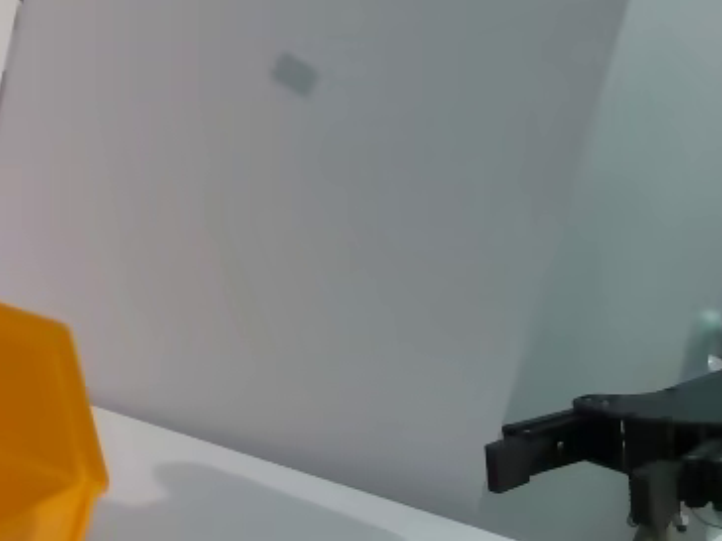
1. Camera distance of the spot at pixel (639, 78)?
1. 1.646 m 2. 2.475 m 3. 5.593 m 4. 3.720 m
2. 2.475 m
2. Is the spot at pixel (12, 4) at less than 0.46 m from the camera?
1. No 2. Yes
1. No
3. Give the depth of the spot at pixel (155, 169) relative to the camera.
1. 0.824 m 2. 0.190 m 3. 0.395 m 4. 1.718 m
1. 0.824 m
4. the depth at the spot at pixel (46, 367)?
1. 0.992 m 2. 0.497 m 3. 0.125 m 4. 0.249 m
2. 0.497 m
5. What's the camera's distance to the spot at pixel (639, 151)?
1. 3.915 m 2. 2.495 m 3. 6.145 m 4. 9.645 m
2. 2.495 m
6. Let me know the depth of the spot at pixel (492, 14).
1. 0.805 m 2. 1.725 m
1. 0.805 m
